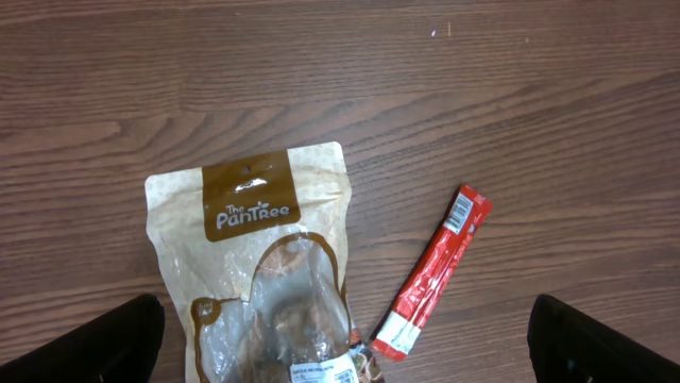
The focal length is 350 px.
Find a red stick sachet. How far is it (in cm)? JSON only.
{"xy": [419, 296], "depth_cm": 28.6}
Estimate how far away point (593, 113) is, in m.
0.34
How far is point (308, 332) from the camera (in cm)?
25.6
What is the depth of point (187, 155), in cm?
27.6
